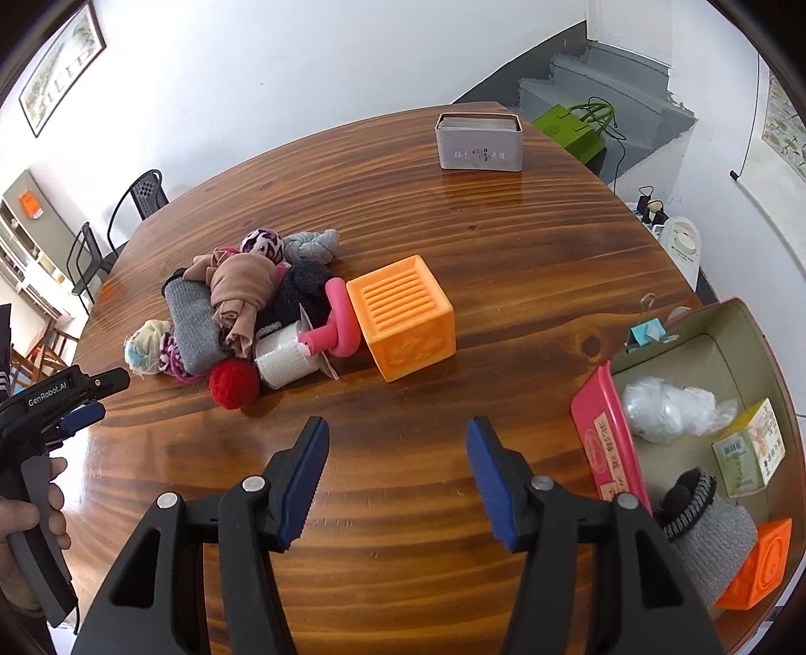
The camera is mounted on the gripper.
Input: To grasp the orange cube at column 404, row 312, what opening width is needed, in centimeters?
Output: 5.3
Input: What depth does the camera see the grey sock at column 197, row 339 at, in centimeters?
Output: 19.9
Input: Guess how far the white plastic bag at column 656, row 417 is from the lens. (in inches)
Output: 5.0
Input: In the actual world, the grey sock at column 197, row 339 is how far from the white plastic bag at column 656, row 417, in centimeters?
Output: 31.1
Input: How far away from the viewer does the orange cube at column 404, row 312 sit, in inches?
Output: 7.1
